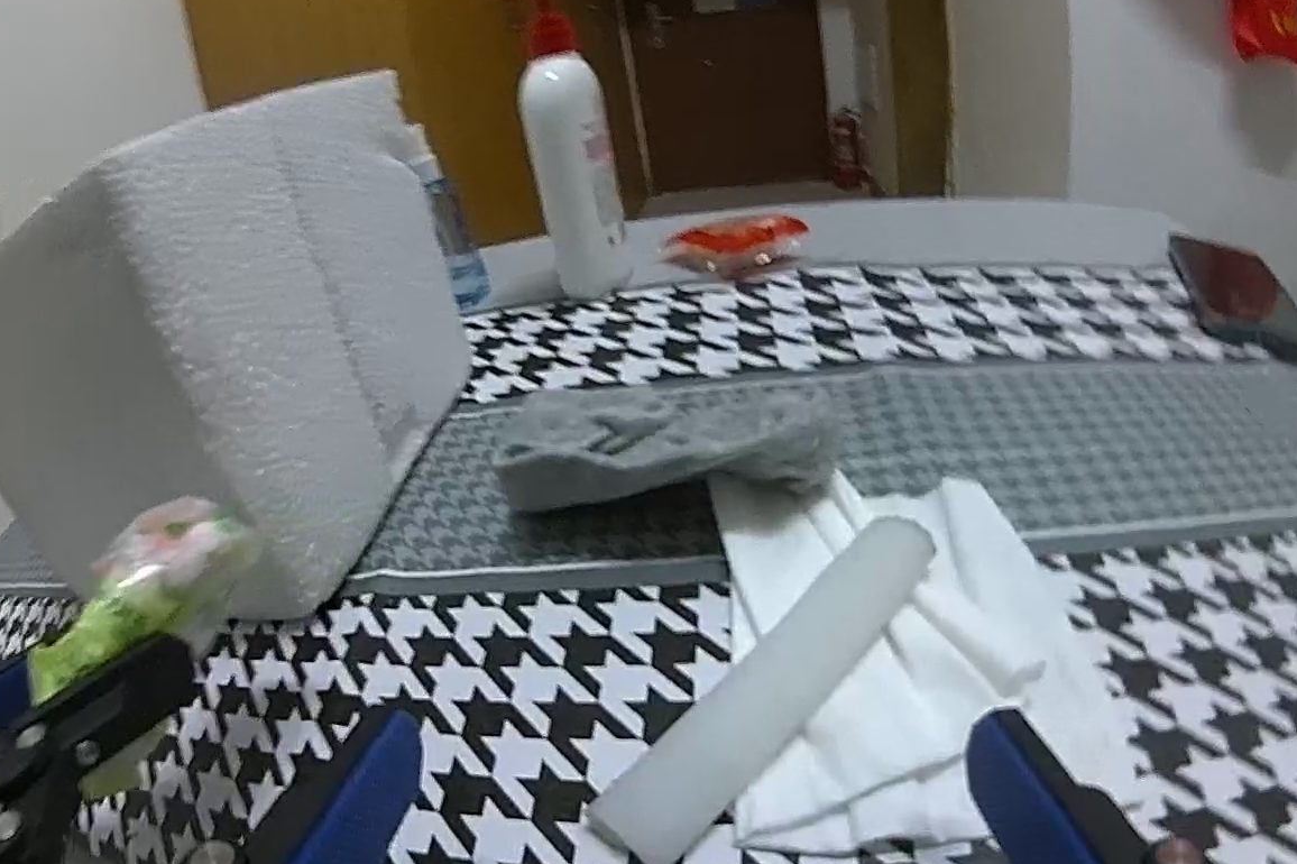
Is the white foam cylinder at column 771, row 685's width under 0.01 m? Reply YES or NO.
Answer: NO
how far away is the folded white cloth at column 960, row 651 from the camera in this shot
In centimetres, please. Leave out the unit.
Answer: 15.6
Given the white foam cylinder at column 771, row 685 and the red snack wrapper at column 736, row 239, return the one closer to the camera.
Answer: white foam cylinder
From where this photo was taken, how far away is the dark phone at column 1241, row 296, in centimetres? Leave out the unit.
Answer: 28.7
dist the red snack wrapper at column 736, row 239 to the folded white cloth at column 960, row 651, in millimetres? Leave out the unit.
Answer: 297
